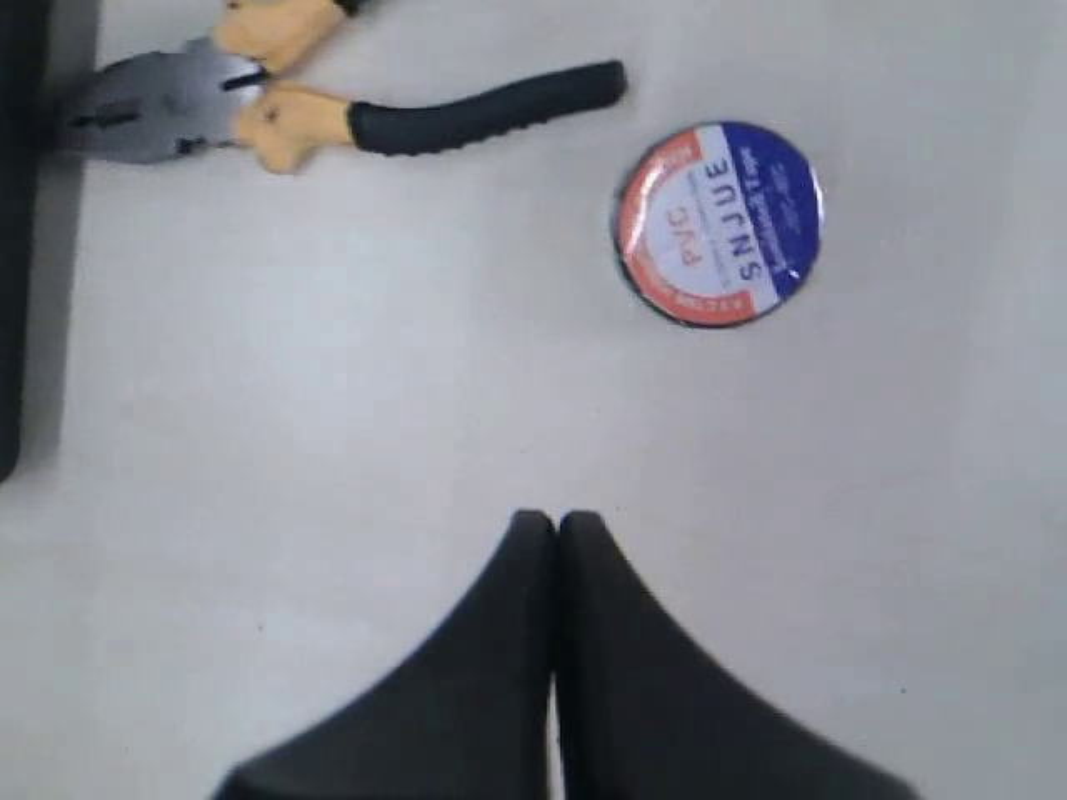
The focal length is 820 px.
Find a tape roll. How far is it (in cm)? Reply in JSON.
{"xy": [719, 224], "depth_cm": 21.0}
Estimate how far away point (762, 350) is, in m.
0.229
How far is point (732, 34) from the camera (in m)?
0.215
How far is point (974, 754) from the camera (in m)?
0.250
